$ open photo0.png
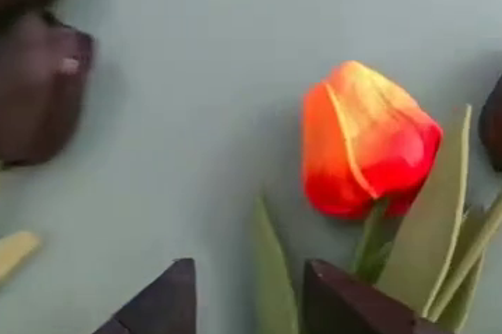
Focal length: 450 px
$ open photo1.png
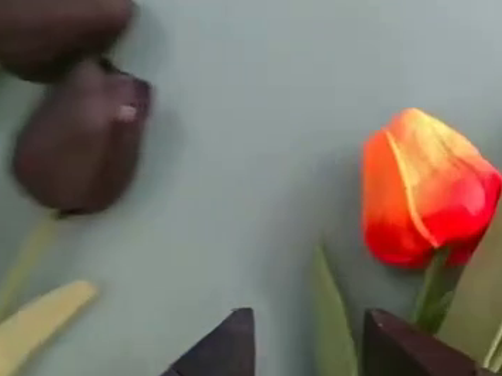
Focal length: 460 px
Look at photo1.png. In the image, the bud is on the left.
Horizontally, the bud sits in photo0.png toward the left.
